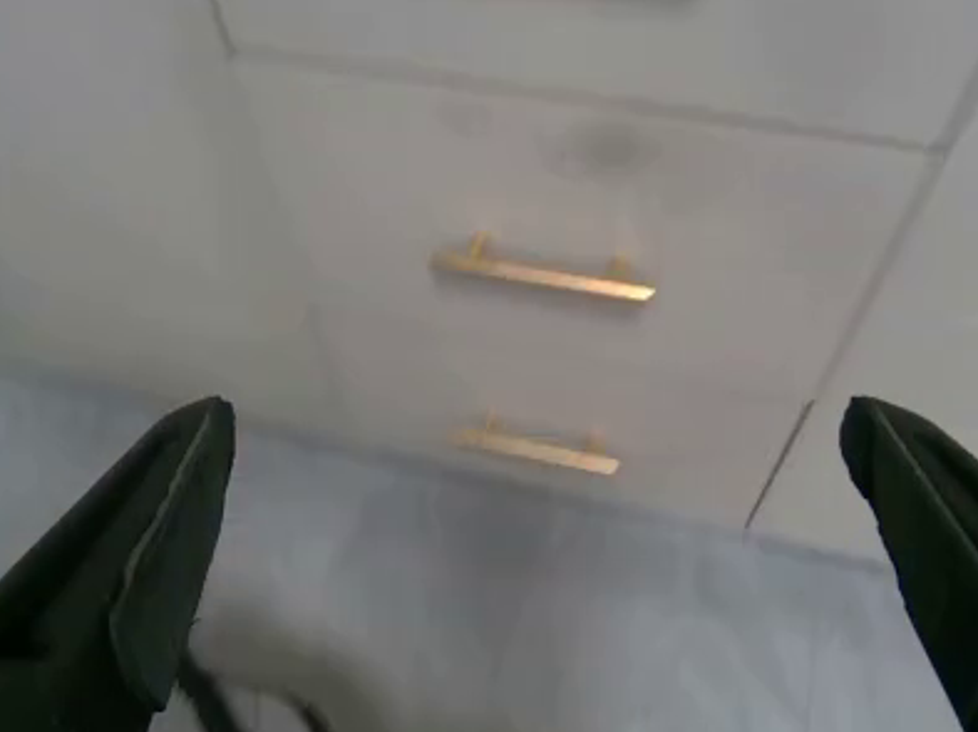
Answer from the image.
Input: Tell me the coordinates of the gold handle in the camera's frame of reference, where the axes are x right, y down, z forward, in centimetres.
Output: (8.4, -9.8, 52.7)
